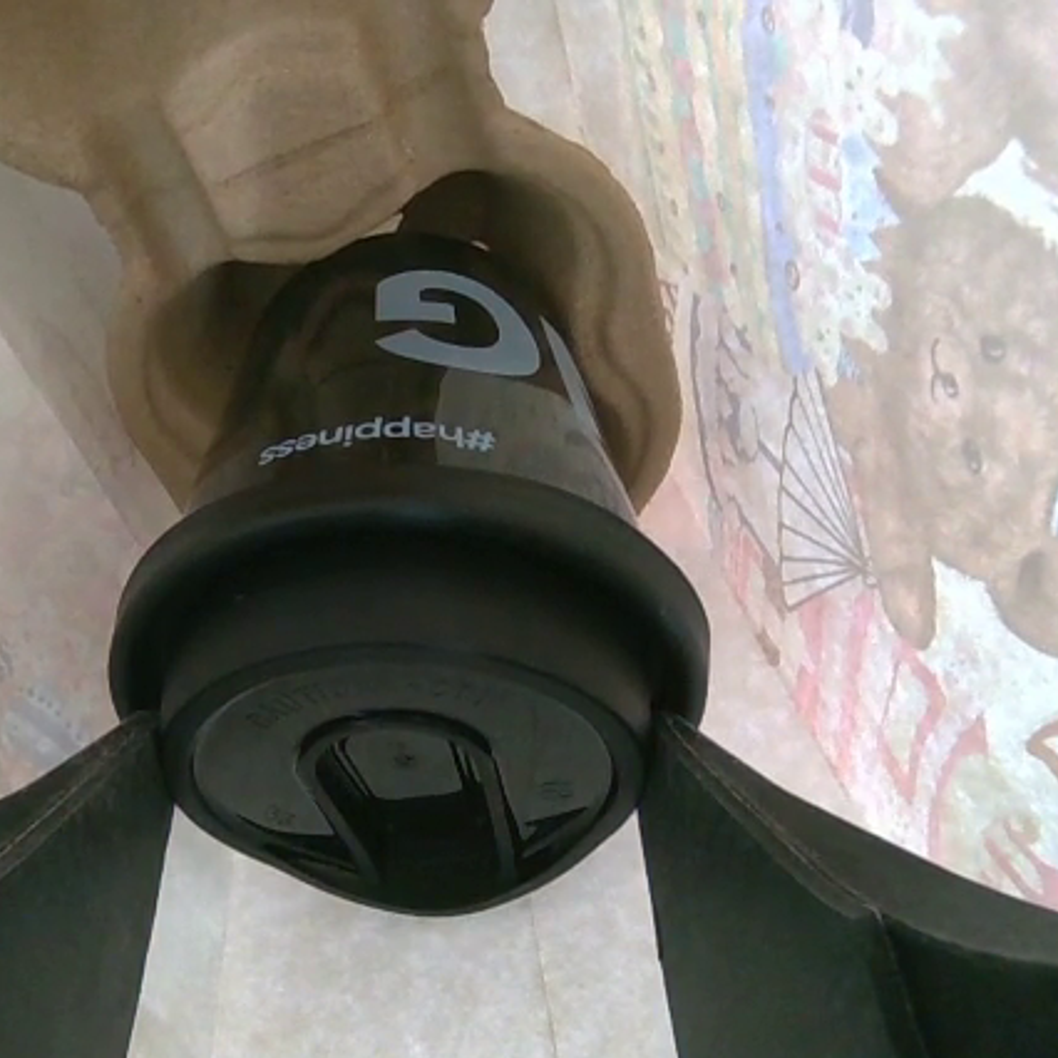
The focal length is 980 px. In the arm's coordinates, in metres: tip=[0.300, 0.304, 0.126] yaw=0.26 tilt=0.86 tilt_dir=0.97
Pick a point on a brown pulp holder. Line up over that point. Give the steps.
Brown pulp holder: pixel (242, 137)
Spot straight below the gripper: (406, 732)
Gap right in the image ≈ 0.010 m, after correcting for the viewing angle (in raw pixels, the point is left of the landing spot)
Gap up in the image ≈ 0.086 m
Image right, in the arm's axes = (cos(yaw), sin(yaw)) = (cos(0.26), sin(0.26)) = (0.966, 0.257)
Image up, in the arm's axes = (-sin(yaw), cos(yaw)) = (-0.257, 0.966)
Move = gap right × image right + gap up × image up = 0.010 × (0.966, 0.257) + 0.086 × (-0.257, 0.966) = (-0.012, 0.086) m
New position = tip + move = (0.300, 0.304) + (-0.012, 0.086) = (0.288, 0.390) m
Length of the move = √((-0.012)² + 0.086²) = 0.087 m
Lined up before moving (within 0.02 m)? 0.087 ≥ 0.02, so no
